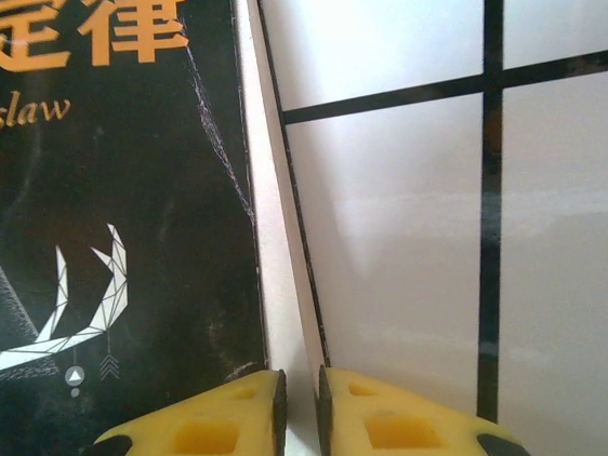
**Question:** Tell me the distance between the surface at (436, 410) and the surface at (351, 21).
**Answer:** 9.2 centimeters

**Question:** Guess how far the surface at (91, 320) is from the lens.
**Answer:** 11.5 centimeters

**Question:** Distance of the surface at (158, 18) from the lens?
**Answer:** 12.1 centimeters

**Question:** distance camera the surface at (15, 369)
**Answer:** 11.9 centimeters

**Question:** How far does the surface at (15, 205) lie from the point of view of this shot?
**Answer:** 12.3 centimeters

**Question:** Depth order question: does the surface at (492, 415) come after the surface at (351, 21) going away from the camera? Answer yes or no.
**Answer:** no

